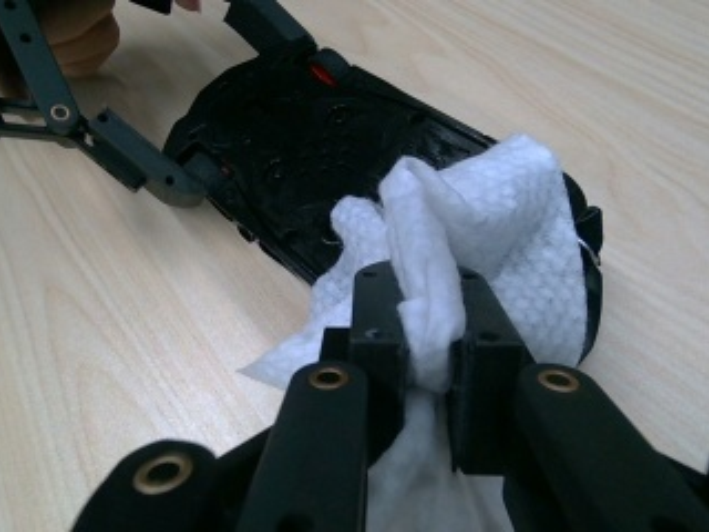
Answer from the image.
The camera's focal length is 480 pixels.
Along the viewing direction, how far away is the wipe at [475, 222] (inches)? That's 3.8 in.
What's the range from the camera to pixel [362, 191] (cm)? Somewhere near 14.0 cm.
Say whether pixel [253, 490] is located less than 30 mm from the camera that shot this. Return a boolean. false
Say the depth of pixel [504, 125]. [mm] About 186 mm from the camera.
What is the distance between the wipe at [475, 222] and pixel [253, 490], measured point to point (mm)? My estimate is 67 mm.
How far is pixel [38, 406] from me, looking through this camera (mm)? 157 mm.
